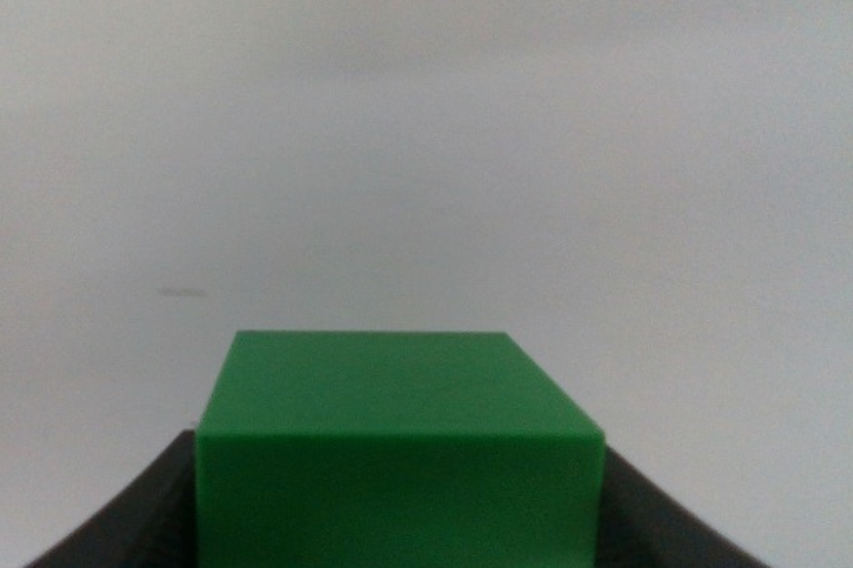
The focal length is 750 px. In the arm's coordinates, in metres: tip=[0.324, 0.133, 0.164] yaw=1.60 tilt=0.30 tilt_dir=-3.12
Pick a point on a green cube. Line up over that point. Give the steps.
Green cube: at (400, 452)
Going straight down, the gripper lands at: (382, 495)
Gap right in the image ≈ 0.001 m
Gap up in the image ≈ 0.011 m
Image right, in the arm's axes = (cos(yaw), sin(yaw)) = (cos(1.60), sin(1.60)) = (-0.029, 1.000)
Image up, in the arm's axes = (-sin(yaw), cos(yaw)) = (-1.000, -0.029)
Move = gap right × image right + gap up × image up = 0.001 × (-0.029, 1.000) + 0.011 × (-1.000, -0.029) = (-0.011, 0.001) m
New position = tip + move = (0.324, 0.133) + (-0.011, 0.001) = (0.313, 0.134) m
Distance to move = √((-0.011)² + 0.001²) = 0.011 m
Lined up before the move (within 0.02 m)? 0.011 < 0.02, so yes
